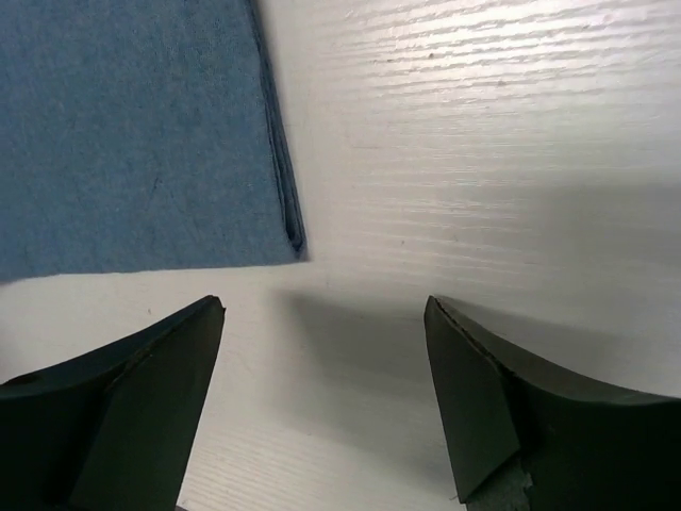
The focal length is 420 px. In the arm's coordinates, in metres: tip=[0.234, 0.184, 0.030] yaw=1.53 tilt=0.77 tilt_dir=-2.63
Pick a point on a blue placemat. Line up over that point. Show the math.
Blue placemat: pixel (145, 162)
Spot straight below the gripper: (345, 293)
Error right in the image ≈ -0.100 m
Error up in the image ≈ 0.049 m
Image right, in the arm's axes = (cos(yaw), sin(yaw)) = (cos(1.53), sin(1.53)) = (0.041, 0.999)
Image up, in the arm's axes = (-sin(yaw), cos(yaw)) = (-0.999, 0.041)
Move = error right × image right + error up × image up = -0.100 × (0.041, 0.999) + 0.049 × (-0.999, 0.041) = (-0.053, -0.098) m
Goal = tip + move = (0.234, 0.184) + (-0.053, -0.098) = (0.181, 0.086) m
Distance to move = √((-0.053)² + (-0.098)²) = 0.111 m
Already lined up (within 0.02 m)? 0.111 ≥ 0.02, so no
